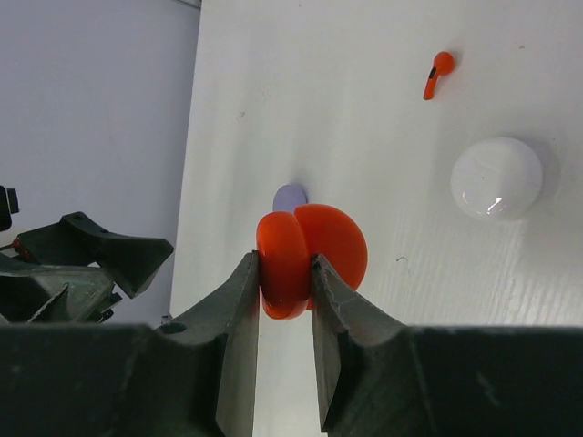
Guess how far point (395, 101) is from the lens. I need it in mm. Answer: 284 mm
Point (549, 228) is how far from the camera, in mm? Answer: 190 mm
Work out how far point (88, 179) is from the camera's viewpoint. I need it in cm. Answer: 71.9 cm
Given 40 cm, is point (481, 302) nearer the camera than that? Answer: yes
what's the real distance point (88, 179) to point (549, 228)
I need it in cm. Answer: 77.0 cm
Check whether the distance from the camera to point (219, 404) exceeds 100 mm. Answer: no
